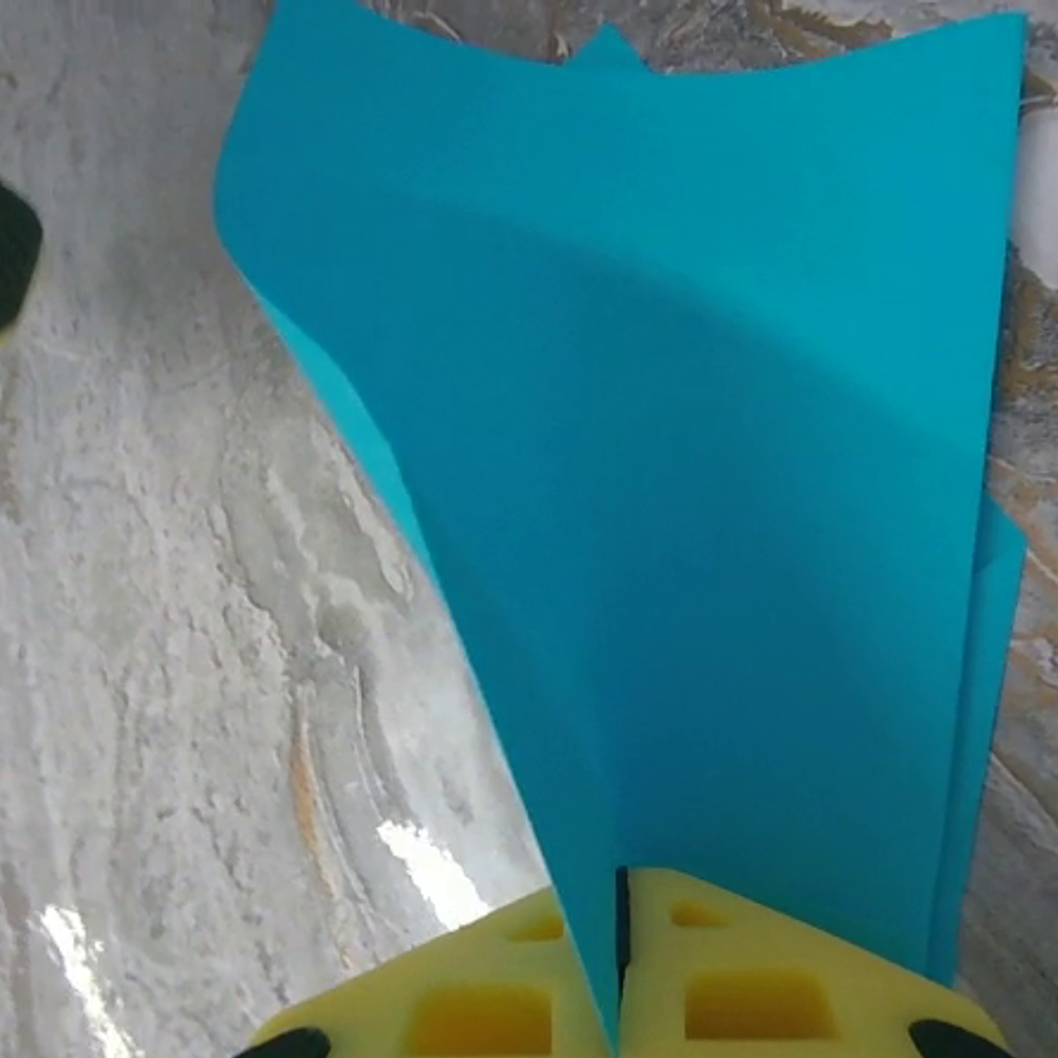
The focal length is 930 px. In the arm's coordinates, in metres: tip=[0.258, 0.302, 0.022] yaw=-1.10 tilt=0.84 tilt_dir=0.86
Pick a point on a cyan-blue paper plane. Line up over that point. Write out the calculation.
Cyan-blue paper plane: at (662, 326)
Where the gripper would land: (642, 919)
Error right in the image ≈ 0.008 m
Error up in the image ≈ 0.067 m
Image right, in the arm's axes = (cos(yaw), sin(yaw)) = (cos(-1.10), sin(-1.10)) = (0.454, -0.891)
Image up, in the arm's axes = (-sin(yaw), cos(yaw)) = (0.891, 0.454)
Move = error right * image right + error up * image up = 0.008 * (0.454, -0.891) + 0.067 * (0.891, 0.454) = (0.063, 0.023) m
Target = tip + move = (0.258, 0.302) + (0.063, 0.023) = (0.321, 0.325) m
Length of the move = sqrt(0.063^2 + 0.023^2) = 0.067 m
Lined up to begin with (within 0.02 m)? 0.067 >= 0.02, so no
